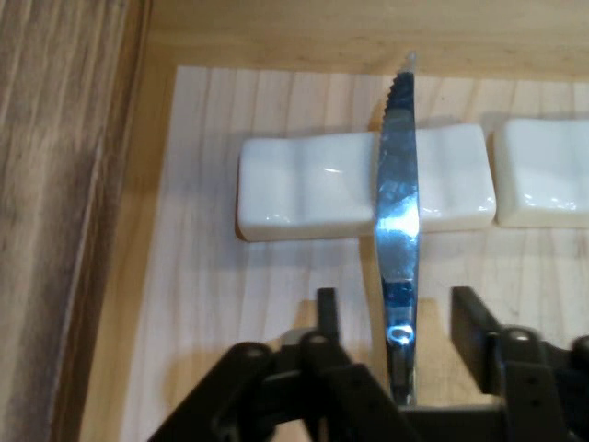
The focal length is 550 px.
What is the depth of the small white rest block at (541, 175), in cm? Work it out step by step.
Actual size ≈ 4.6 cm
Opposite edges: (541, 120), (541, 226)
Apparent size = 226 − 120 = 106 px
Distance from the camera = focal length × actual size ÷ apparent size = 550 × 4.6 ÷ 106 = 23.9 cm
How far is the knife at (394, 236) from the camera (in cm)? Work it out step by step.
Actual size ≈ 1.7 cm
Opposite edges: (375, 236), (418, 236)
Apparent size = 418 − 375 = 43 px
Distance from the camera = focal length × actual size ÷ apparent size = 550 × 1.7 ÷ 43 = 21.7 cm
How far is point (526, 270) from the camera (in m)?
0.25
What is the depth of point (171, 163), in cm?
27.1
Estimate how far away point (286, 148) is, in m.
0.25
